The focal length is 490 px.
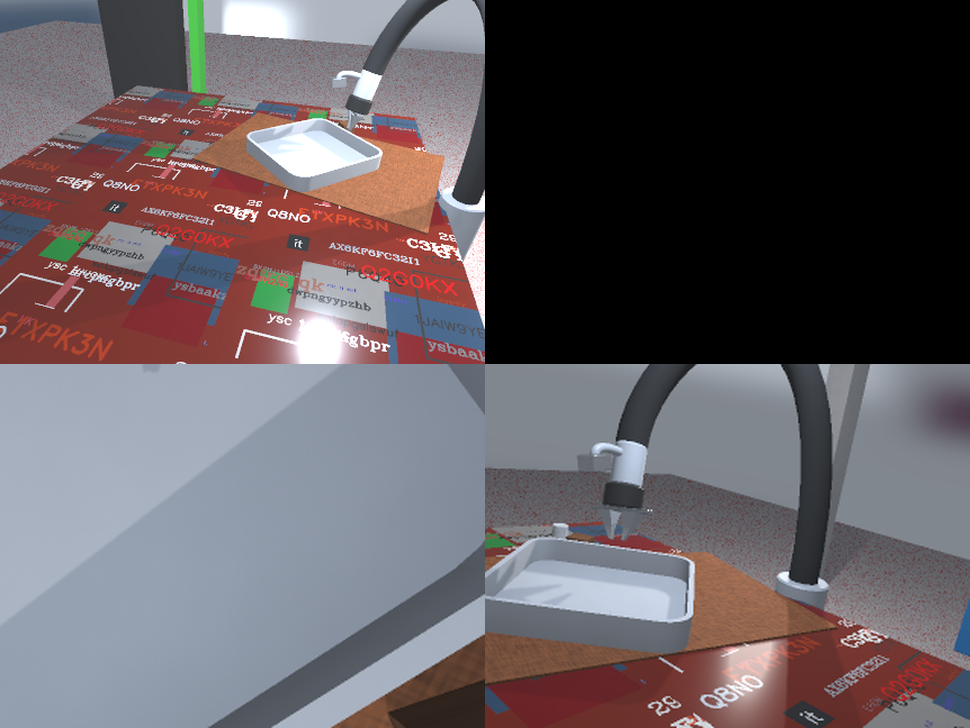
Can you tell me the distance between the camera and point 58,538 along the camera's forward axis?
0.495 feet

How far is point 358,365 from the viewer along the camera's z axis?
0.158m

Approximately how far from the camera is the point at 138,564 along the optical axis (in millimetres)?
152

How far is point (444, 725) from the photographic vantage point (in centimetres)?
13.4

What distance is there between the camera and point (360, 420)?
0.157 meters

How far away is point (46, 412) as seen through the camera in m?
0.154
